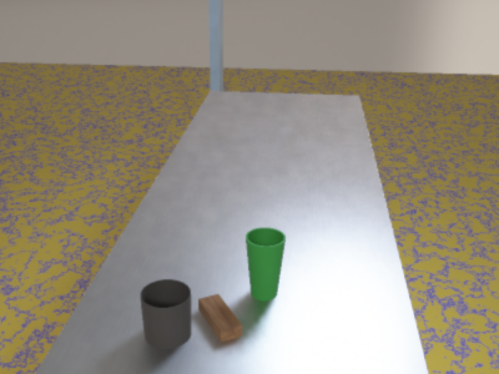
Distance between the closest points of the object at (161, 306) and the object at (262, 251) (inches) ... 4.9in
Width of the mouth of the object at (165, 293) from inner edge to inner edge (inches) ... 3.0in
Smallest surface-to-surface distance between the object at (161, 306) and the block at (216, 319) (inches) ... 1.2in
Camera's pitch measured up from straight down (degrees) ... 66°
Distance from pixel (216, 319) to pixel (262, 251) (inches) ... 5.2in
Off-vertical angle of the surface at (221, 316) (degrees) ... 89°
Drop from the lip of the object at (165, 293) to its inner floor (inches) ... 2.7in
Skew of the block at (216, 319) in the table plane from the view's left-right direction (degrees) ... 64°
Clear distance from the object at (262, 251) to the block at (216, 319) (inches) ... 2.4in
